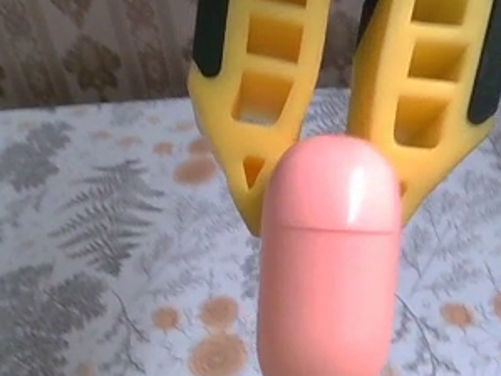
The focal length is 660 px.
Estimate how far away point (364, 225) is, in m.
0.093
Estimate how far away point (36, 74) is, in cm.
76.0
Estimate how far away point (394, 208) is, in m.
0.097
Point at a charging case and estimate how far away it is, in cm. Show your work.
Pixel: (330, 274)
Opposite edges: (261, 269), (398, 276)
Size in pixels = √((398 - 261)² + (276 - 269)²) = 137 px
Physical size ≈ 2.0 cm
Depth = focal length × physical size / size in pixels = 660 × 2.0 / 137 = 9.6 cm
